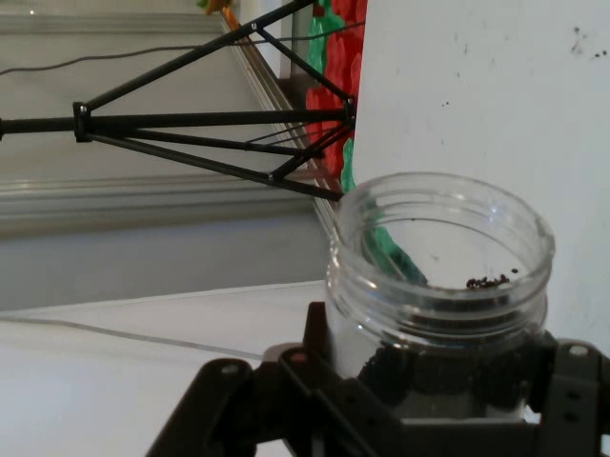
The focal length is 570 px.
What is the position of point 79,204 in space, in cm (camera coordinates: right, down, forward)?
(-43.3, -4.8, 111.8)

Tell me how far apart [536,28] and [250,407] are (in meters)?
0.40

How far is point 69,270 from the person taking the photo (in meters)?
1.00

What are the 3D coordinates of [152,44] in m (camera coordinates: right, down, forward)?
(-0.699, -0.857, 2.681)

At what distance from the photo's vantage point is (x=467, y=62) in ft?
1.74

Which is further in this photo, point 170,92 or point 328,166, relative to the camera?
point 170,92

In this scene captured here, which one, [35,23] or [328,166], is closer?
[328,166]

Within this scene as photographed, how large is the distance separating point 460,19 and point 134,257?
2.378ft

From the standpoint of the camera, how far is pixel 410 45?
0.65m

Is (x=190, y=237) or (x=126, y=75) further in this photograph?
(x=126, y=75)

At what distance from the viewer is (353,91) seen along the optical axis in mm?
1001

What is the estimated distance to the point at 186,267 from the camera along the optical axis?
40.38 inches

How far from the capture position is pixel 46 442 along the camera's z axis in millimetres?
702

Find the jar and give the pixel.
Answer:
[439,285]

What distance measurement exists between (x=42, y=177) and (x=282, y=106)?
65.9 centimetres

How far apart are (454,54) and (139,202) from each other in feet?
2.49

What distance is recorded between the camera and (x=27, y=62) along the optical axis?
7.540ft

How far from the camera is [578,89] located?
391mm
